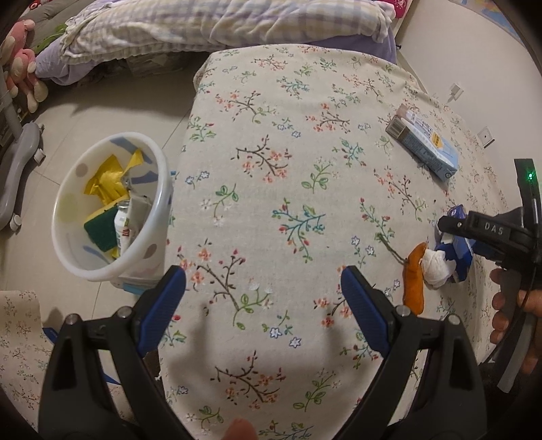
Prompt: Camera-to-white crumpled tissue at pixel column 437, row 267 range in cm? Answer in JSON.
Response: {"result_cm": 15.1}

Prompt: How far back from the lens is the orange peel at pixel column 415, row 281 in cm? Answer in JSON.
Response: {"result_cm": 14.8}

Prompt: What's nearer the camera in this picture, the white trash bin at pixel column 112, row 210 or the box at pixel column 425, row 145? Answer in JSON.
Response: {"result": "box"}

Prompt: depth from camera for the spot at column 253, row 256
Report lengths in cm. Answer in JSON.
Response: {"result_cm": 16.1}

